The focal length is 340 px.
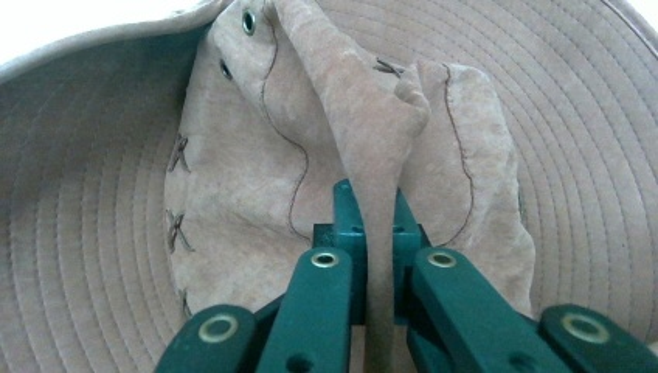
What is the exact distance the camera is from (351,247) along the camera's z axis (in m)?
0.084

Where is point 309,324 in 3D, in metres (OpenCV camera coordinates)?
(-0.003, 0.023, 0.056)

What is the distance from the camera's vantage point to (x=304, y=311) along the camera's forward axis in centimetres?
5.9

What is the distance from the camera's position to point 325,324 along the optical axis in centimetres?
5.6

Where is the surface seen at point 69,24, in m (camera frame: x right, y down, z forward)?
(-0.199, -0.125, 0.256)

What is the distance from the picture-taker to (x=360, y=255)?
0.084 meters

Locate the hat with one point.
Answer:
[373,132]

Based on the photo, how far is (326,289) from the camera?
0.064 metres

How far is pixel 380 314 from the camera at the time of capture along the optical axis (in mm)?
81

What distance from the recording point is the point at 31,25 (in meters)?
0.259

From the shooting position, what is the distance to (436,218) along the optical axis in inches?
4.99
